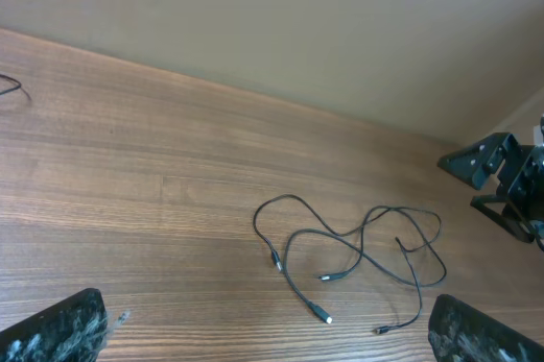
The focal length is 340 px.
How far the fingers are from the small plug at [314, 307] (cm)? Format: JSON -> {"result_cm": 40.9}
